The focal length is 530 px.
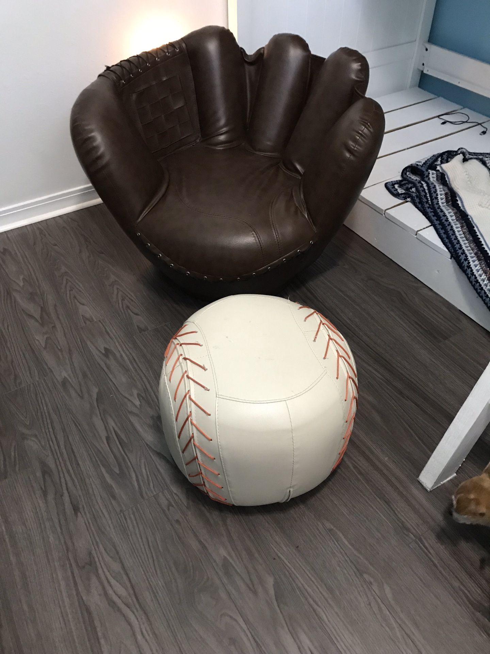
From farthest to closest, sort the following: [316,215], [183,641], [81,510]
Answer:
[316,215]
[81,510]
[183,641]

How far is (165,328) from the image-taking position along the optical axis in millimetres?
1815

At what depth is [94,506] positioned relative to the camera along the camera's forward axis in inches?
53.9

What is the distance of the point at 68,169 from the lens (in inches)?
90.3

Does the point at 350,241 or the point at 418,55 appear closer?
the point at 350,241

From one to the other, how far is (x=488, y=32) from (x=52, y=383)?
243 cm

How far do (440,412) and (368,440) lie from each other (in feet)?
0.79

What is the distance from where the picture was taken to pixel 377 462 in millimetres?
1448

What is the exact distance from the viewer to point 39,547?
1296 millimetres

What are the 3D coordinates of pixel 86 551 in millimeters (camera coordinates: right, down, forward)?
(-381, 541, 1285)

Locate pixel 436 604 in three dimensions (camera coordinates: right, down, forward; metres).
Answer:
(0.43, 0.62, 1.19)

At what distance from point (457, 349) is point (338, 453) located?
69 centimetres

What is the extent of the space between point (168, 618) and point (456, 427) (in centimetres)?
78

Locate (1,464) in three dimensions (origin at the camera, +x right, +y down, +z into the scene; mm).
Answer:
(-663, 374, 1455)

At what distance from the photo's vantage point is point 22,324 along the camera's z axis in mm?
1849

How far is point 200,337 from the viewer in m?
1.26

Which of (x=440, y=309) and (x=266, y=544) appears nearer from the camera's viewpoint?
(x=266, y=544)

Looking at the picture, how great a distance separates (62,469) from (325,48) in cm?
218

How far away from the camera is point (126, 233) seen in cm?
173

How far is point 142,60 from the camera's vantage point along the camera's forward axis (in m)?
1.83

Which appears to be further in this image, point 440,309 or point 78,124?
point 440,309

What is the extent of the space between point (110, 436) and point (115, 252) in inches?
34.4

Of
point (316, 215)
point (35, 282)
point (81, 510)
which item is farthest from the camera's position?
point (35, 282)
